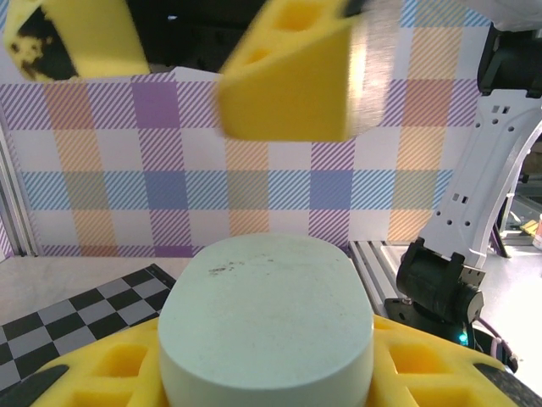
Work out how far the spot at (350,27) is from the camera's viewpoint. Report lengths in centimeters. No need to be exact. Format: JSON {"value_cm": 7}
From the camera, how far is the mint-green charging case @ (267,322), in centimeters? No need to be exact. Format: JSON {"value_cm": 6}
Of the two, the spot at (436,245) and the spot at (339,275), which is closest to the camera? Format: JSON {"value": "spot at (339,275)"}
